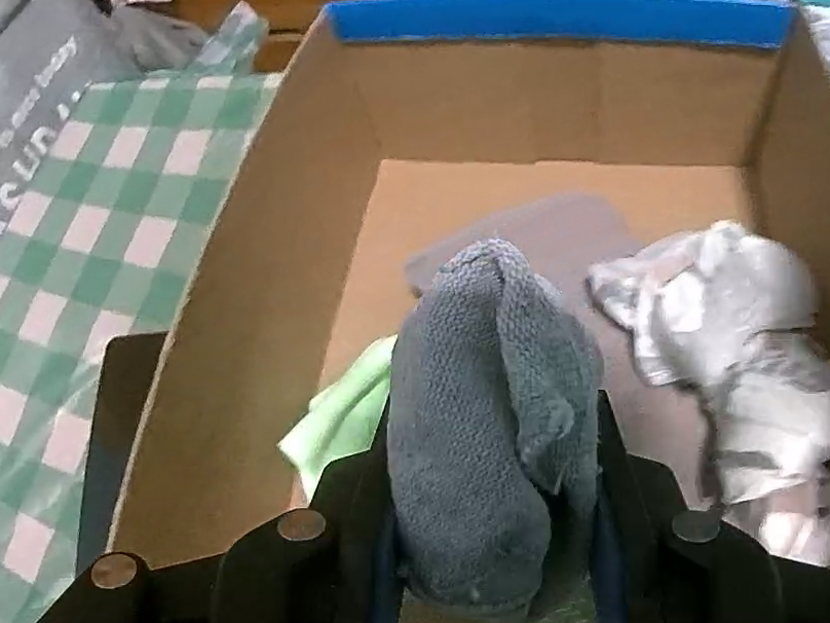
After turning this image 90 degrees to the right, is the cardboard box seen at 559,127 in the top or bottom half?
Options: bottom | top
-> bottom
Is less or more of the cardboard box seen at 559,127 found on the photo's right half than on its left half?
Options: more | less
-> more
